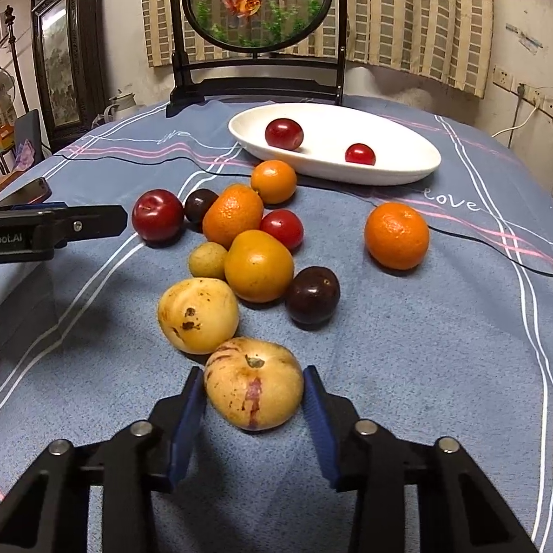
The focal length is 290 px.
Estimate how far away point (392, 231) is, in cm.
15.6
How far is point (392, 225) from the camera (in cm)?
15.7
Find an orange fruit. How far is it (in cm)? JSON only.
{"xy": [396, 233], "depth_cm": 15.5}
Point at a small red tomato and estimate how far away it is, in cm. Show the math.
Location: (282, 223)
Edge pixels: (267, 214), (302, 239)
Span in the image = √((302 − 267)² + (239 − 214)²) = 43 px
Actual span ≈ 2.8 cm
Distance from the camera = focal length × actual span ÷ span in the image = 290 × 2.8 ÷ 43 = 18.9 cm
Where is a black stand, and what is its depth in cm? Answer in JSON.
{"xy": [187, 93], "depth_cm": 50.0}
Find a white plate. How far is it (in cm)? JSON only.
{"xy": [406, 158], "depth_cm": 28.0}
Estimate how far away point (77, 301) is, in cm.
16.6
